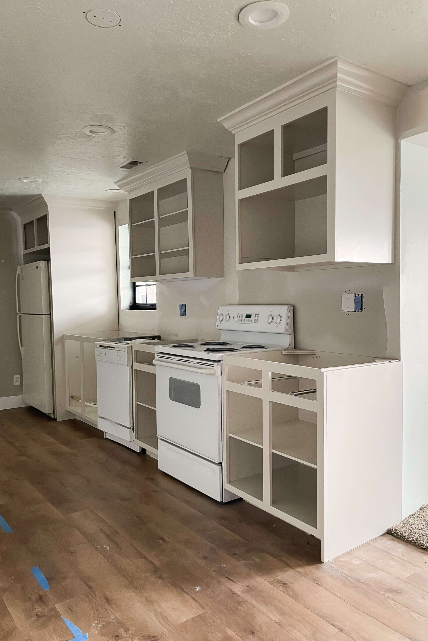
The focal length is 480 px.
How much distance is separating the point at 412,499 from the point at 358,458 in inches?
24.3

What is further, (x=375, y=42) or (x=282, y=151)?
(x=282, y=151)

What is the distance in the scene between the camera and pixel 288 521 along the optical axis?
243 centimetres

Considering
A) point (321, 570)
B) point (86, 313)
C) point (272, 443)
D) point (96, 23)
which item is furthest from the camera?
point (86, 313)

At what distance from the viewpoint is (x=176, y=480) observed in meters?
3.36

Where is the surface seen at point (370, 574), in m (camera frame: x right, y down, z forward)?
(0.70, 1.14, 2.16)

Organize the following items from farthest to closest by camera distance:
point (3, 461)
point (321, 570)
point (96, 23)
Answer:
point (3, 461) > point (321, 570) > point (96, 23)

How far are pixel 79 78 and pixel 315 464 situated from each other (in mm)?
2180

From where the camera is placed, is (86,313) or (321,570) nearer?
(321,570)

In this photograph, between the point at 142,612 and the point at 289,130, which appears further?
the point at 289,130

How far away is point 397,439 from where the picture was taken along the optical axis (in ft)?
8.37

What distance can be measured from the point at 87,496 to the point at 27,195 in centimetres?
319

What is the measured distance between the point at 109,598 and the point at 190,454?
3.83 ft

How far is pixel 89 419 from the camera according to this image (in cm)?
470

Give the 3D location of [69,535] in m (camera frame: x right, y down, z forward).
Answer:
(-0.78, 1.17, 2.60)

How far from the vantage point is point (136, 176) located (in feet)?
13.5

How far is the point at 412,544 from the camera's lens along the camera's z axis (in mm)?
2424

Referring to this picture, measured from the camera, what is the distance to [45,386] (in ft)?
16.7

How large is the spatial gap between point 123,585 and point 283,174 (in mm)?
2146

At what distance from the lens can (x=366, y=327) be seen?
2.71 metres

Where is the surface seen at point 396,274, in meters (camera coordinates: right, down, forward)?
(0.96, -0.24, 2.54)

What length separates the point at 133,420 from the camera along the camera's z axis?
395 centimetres

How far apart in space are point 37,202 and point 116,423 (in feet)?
8.26
